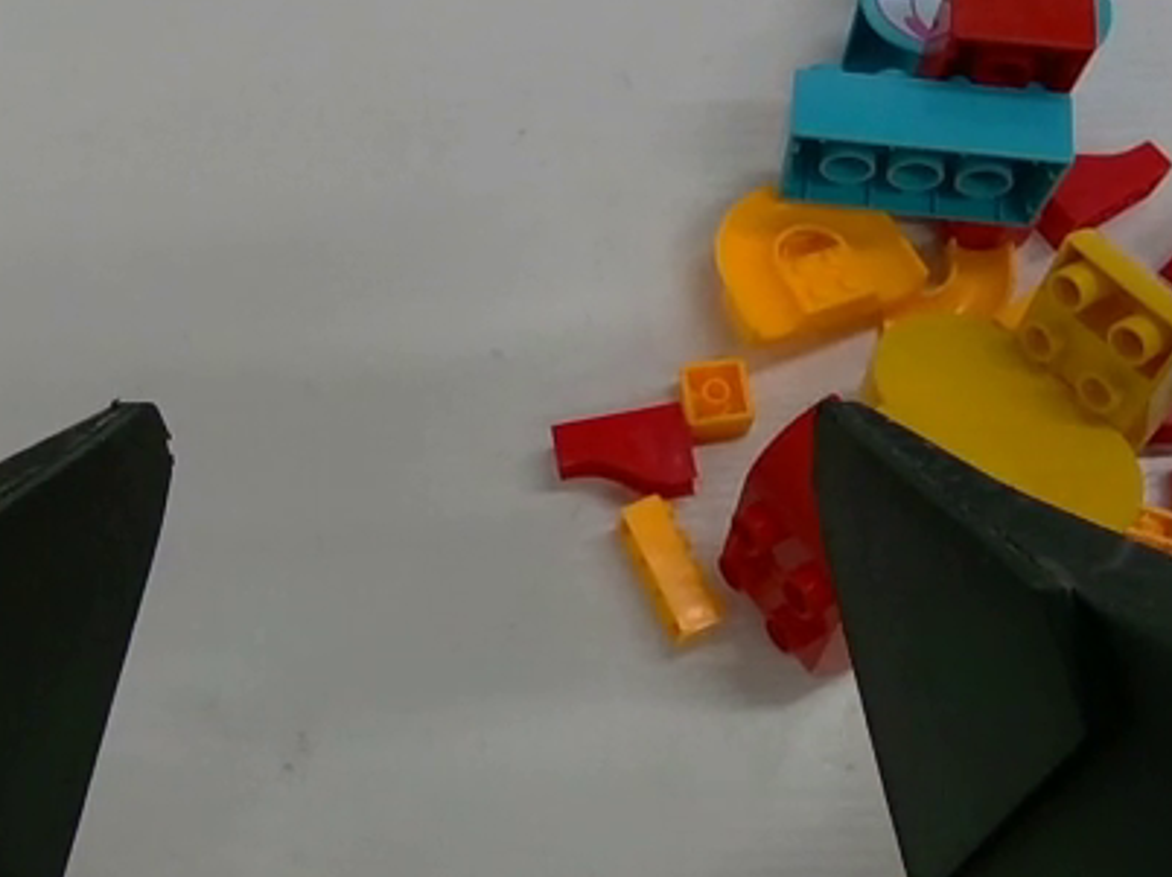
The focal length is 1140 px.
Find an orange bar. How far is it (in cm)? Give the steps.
Pixel: (669, 563)
Edges: (635, 503), (702, 636)
Apparent span = √((702 - 635)² + (636 - 503)²) = 149 px
Actual span ≈ 3.2 cm
Distance from the camera = focal length × actual span / apparent span = 1140 × 3.2 / 149 = 24.5 cm
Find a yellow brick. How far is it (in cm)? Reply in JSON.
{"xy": [1112, 330], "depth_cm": 22.3}
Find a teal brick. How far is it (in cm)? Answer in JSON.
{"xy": [925, 144], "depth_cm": 25.7}
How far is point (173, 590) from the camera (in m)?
0.275
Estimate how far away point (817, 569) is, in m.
0.216
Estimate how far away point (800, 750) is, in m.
0.249
